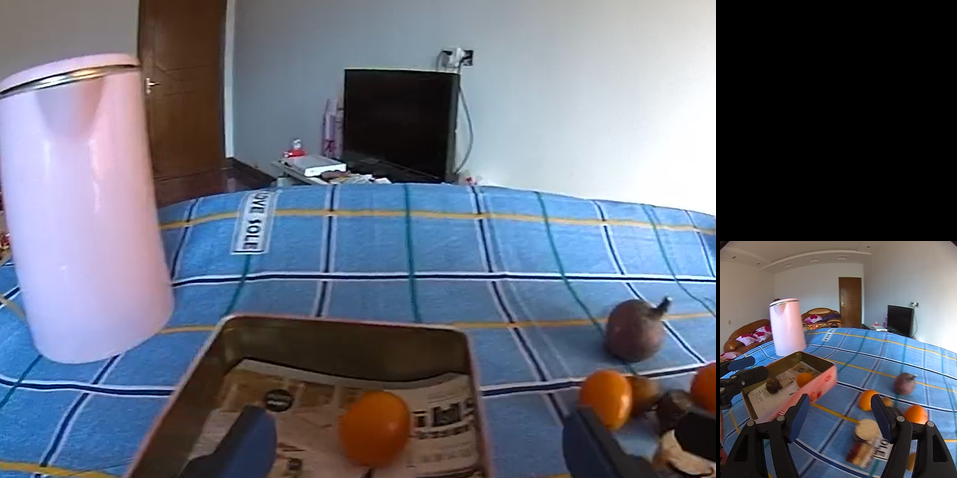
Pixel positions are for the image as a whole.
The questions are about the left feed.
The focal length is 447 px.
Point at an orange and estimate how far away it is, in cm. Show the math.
Position in the image: (375, 428)
Endpoints: (337, 430), (413, 430)
Size in pixels = 413 - 337 = 76 px
Real size ≈ 3.8 cm
Distance = focal length * real size / size in pixels = 447 * 3.8 / 76 = 22.3 cm
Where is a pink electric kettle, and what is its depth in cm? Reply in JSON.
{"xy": [79, 211], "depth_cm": 23.3}
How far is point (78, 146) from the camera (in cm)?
21.4
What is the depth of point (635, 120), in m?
1.224
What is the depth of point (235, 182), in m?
3.735
